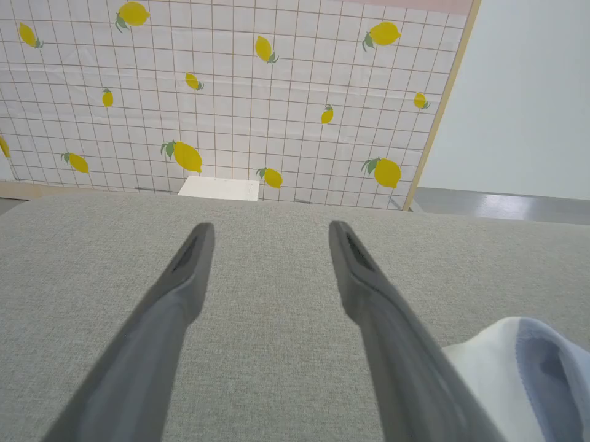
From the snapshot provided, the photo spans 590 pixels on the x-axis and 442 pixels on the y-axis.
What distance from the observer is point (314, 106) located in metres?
0.80

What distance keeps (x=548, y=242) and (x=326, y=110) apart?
57.7cm

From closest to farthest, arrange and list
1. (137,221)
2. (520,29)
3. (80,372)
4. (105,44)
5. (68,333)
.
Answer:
(80,372)
(68,333)
(137,221)
(105,44)
(520,29)

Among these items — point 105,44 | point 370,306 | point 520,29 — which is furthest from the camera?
point 520,29

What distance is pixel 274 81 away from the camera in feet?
2.50

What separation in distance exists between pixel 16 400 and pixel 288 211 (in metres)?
0.31

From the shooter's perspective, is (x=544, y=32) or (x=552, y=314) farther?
(x=544, y=32)

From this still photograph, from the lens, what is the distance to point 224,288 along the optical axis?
0.848 feet

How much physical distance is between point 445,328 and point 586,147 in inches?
50.75

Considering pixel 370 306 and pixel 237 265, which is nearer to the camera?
pixel 370 306

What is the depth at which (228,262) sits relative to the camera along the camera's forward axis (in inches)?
11.27

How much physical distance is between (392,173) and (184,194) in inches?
24.23

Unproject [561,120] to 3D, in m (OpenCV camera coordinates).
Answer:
(0.881, -0.336, 1.048)

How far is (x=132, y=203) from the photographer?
0.37 meters

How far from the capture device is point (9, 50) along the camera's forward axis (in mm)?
653

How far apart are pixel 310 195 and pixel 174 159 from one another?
43.4 centimetres

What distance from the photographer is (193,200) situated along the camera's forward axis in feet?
1.28

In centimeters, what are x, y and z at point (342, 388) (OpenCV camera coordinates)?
(3.0, 10.9, 20.1)

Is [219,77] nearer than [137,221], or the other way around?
[137,221]

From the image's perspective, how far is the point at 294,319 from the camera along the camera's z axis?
0.791 ft

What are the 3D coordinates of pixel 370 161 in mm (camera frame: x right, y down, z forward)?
(217, -178, 905)

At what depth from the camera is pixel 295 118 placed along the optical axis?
818 millimetres

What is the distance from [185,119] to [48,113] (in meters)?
0.41
